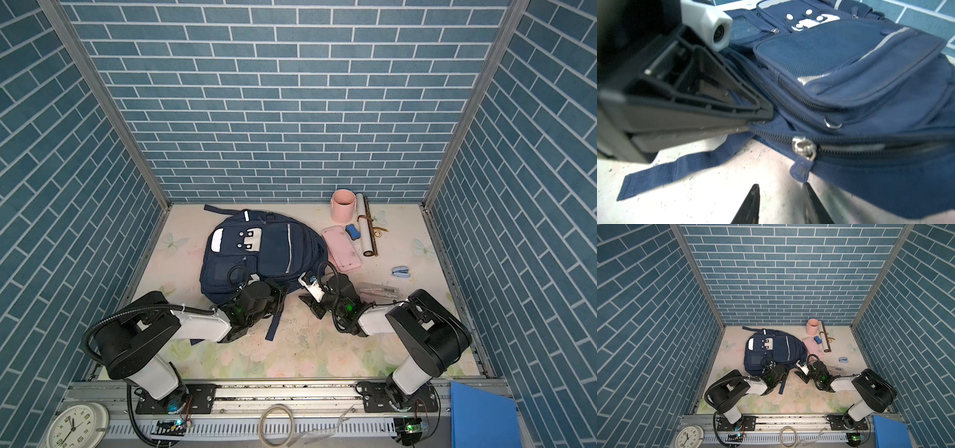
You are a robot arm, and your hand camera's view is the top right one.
To center on the loose strap located at 678,170, the arm must translate left.
For the fingertips to be even with the loose strap located at 678,170, the arm must advance 44mm.
